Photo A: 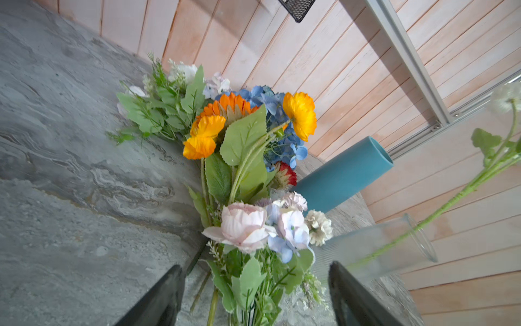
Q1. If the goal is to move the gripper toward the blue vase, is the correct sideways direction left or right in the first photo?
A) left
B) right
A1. B

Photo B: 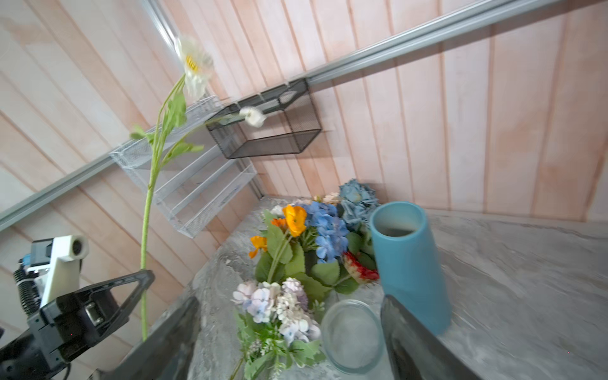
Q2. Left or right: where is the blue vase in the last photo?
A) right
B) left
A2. A

